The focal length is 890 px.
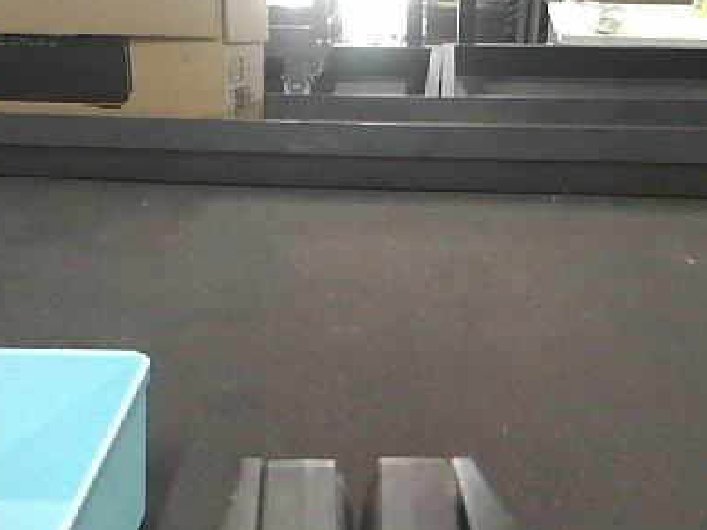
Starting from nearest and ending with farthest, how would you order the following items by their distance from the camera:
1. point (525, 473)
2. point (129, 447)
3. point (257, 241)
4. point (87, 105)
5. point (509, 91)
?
point (129, 447) < point (525, 473) < point (257, 241) < point (87, 105) < point (509, 91)

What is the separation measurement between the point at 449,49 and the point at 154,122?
0.954 meters

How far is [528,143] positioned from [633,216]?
13.3 centimetres

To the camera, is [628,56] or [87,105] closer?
[87,105]

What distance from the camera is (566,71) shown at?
5.963 feet

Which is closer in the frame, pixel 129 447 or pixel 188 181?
pixel 129 447

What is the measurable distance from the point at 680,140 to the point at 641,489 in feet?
1.693

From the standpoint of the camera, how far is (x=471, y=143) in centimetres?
96.0

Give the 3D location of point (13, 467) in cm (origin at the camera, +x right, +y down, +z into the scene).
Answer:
(-19.5, 11.6, 51.0)

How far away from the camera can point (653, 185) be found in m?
0.962

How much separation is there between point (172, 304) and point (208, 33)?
366mm

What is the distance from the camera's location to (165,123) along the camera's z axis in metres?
0.987

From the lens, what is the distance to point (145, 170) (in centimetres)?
101.6

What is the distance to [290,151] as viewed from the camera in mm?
984

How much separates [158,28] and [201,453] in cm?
57.4

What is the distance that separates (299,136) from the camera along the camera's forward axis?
977 millimetres

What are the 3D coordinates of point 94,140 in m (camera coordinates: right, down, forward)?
(-0.291, -0.140, 1.003)

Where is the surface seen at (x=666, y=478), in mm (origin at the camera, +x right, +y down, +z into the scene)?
(187, 128, 533)

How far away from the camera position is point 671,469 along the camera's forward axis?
54.2 centimetres

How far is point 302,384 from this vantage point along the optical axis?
0.634m

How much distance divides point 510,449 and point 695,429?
123 mm

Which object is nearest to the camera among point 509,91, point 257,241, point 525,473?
point 525,473

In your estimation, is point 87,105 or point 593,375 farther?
point 87,105
